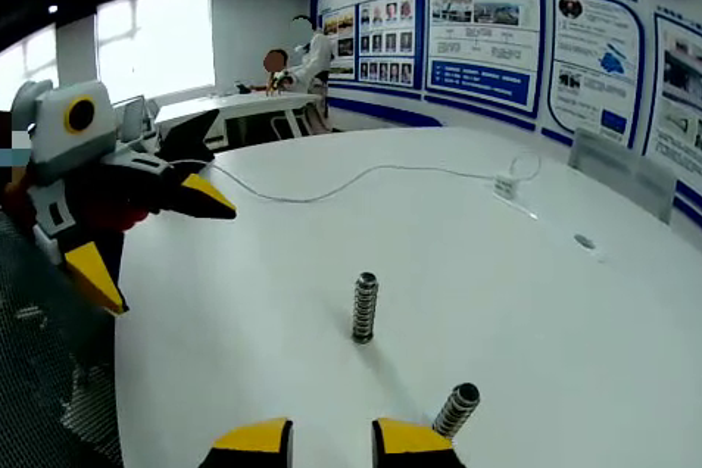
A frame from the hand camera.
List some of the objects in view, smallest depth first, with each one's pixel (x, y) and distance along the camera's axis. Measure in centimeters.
1. metal spring: [462, 401]; 13.2 cm
2. metal spring: [367, 284]; 20.1 cm
3. white desk: [233, 106]; 177.5 cm
4. gray mesh chair: [131, 114]; 207.5 cm
5. blue white poster board: [339, 25]; 315.0 cm

